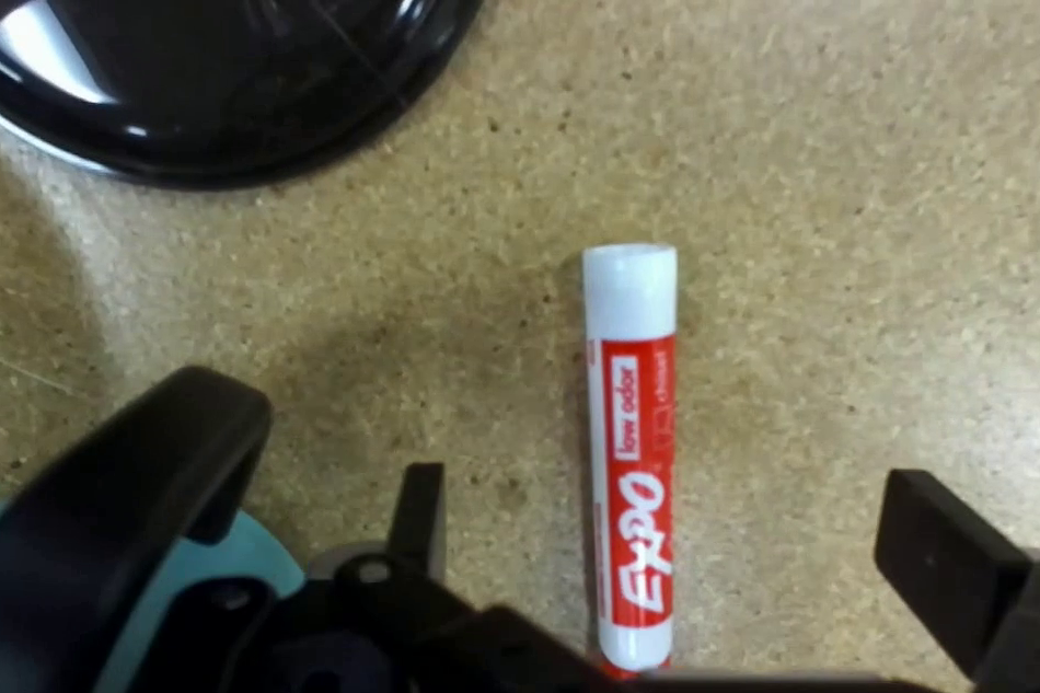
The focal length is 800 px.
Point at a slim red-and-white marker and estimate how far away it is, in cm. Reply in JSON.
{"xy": [627, 269], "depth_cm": 15.7}
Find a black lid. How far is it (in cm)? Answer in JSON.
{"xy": [194, 94], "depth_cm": 15.3}
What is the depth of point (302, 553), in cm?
18.9
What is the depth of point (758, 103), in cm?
16.4
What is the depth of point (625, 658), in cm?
18.2
